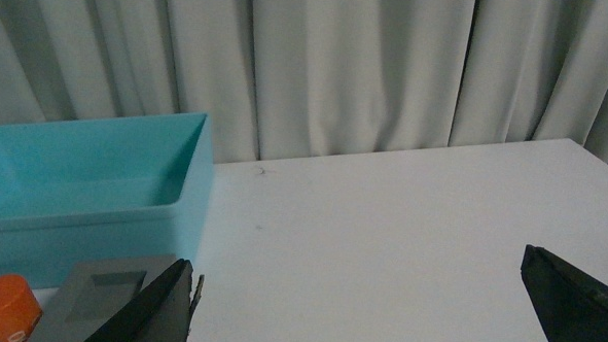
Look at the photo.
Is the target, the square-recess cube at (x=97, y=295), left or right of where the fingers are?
left
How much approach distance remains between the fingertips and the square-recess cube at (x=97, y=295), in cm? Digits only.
17.9
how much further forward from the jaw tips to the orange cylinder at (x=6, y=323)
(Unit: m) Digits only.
0.151
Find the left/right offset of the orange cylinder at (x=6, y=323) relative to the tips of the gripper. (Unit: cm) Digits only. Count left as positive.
25.9
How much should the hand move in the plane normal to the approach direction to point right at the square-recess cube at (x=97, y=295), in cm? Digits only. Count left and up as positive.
19.5, -20.5
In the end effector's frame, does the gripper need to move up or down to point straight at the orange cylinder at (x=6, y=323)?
down
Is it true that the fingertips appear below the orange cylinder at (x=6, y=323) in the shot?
no
